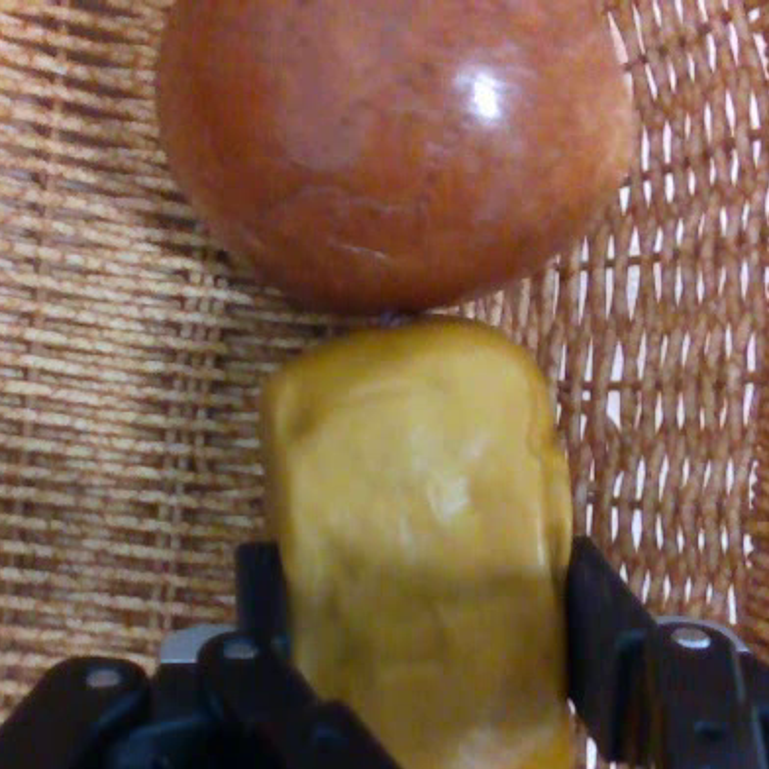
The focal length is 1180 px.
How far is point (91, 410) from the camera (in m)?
0.228
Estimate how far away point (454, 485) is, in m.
0.181
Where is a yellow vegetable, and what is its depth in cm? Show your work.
Pixel: (422, 501)
Edges: (284, 566), (570, 545)
Apparent size = √((570 − 284)² + (566 − 545)²) = 287 px
Real size ≈ 4.4 cm
Distance from the camera = focal length × real size / apparent size = 1180 × 4.4 / 287 = 18.1 cm
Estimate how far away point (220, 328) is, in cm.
23.4
